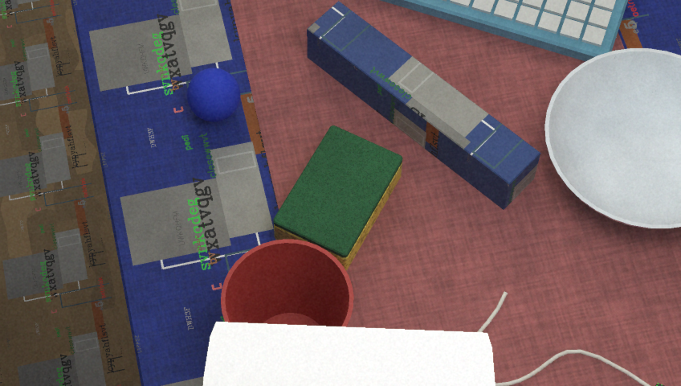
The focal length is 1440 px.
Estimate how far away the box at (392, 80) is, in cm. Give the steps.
Actual span ≈ 21.4 cm
Endpoints: (315, 21), (527, 185)
Span in pixels = √((527 - 315)² + (185 - 21)²) = 268 px
Depth = focal length × actual span / span in pixels = 1440 × 21.4 / 268 = 115.0 cm
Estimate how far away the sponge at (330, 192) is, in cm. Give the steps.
Actual span ≈ 6.7 cm
Endpoints: (300, 175), (376, 219)
Span in pixels = √((376 - 300)² + (219 - 175)²) = 88 px
Depth = focal length × actual span / span in pixels = 1440 × 6.7 / 88 = 109.6 cm
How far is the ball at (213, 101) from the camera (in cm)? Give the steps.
Actual span ≈ 4.1 cm
Endpoints: (213, 68), (213, 121)
Span in pixels = 121 - 68 = 53 px
Depth = focal length × actual span / span in pixels = 1440 × 4.1 / 53 = 111.4 cm
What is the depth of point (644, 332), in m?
1.078
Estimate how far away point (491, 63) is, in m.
1.192
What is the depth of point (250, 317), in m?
1.052
